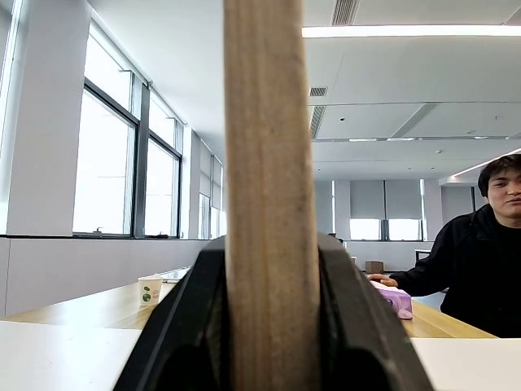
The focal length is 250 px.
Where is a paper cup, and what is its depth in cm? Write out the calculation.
Location: (149, 284)
Opposite edges: (139, 290), (159, 290)
Span in pixels = 159 - 139 = 20 px
Actual span ≈ 4.8 cm
Depth = focal length · actual span / span in pixels = 250 · 4.8 / 20 = 60.0 cm
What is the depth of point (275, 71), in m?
0.06
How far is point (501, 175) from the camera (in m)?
0.84
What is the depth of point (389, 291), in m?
0.69
